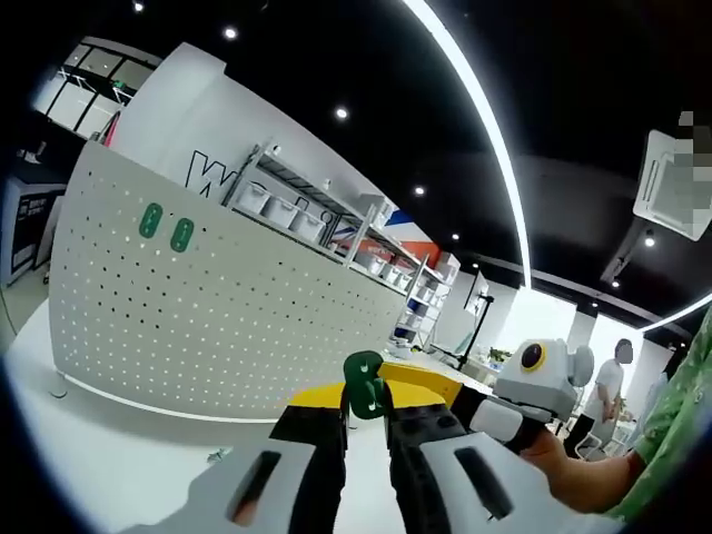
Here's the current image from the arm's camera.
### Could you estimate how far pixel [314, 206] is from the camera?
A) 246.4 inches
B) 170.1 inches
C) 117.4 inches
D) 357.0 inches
C)

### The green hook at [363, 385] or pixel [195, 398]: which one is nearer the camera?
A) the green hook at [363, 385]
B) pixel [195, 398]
A)

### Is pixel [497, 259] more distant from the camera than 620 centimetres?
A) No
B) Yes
A)

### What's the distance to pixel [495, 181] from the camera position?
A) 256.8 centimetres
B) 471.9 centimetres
A)

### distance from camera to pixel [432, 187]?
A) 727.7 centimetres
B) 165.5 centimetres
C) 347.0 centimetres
C)

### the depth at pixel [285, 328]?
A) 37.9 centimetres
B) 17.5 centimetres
A)

